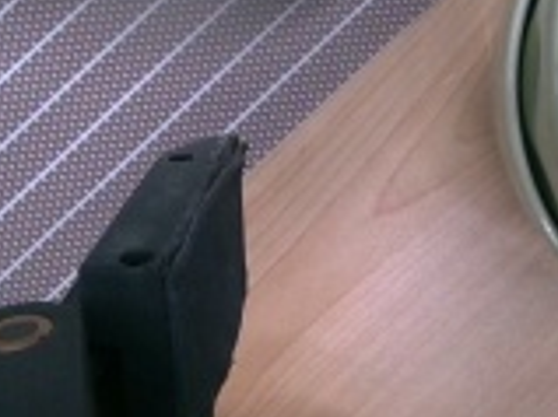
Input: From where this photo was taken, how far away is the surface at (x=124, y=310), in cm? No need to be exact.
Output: 7
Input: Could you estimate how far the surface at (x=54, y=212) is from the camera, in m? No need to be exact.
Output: 0.21
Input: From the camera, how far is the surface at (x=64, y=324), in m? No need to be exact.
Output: 0.07
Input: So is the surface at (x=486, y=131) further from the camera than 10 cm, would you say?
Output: yes
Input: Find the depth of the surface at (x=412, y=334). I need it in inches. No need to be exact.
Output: 9
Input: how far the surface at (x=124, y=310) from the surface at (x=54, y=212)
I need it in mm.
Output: 144
